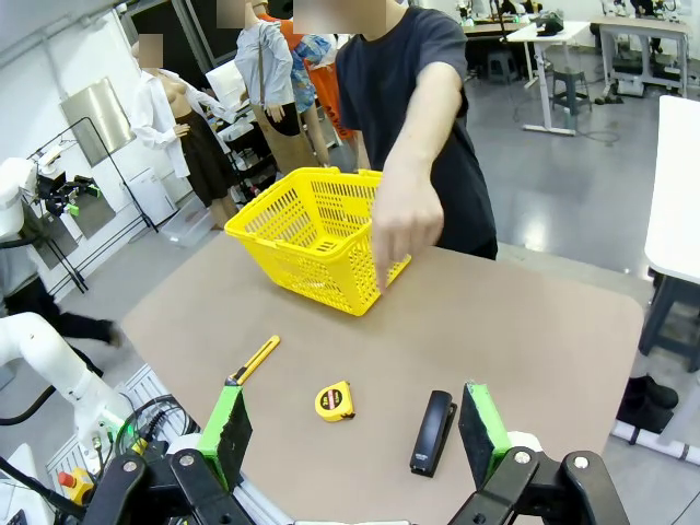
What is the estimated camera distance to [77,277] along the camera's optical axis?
10.992ft

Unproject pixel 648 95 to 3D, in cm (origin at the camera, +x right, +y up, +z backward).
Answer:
(321.8, 190.8, -311.8)

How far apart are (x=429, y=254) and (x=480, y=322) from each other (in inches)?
8.80

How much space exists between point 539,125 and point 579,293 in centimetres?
319.2

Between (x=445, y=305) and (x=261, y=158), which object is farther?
(x=261, y=158)

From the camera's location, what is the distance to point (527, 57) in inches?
154.59

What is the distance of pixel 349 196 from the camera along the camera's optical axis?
0.87 m

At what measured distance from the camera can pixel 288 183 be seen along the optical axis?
920mm

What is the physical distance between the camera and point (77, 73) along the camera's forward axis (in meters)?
2.99

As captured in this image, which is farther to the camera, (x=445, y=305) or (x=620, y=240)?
(x=620, y=240)

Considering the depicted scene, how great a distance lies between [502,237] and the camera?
223.2cm

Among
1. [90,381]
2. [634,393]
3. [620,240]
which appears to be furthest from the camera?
[620,240]

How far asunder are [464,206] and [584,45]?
5.36 meters

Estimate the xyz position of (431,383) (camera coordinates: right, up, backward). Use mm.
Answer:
(128, -176, -604)

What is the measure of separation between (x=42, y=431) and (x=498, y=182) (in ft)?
12.40

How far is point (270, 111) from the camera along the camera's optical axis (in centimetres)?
206.5

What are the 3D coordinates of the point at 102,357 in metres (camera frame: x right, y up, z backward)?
(-1.814, -0.622, -2.464)

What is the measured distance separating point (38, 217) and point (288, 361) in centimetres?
382.0

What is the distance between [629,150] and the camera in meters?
2.50

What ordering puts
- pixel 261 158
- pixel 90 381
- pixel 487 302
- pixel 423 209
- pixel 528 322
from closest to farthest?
pixel 423 209, pixel 528 322, pixel 487 302, pixel 90 381, pixel 261 158

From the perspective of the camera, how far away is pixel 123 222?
3.77 meters

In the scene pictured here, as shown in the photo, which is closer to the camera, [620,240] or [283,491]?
[283,491]

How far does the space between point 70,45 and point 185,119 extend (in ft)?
7.83
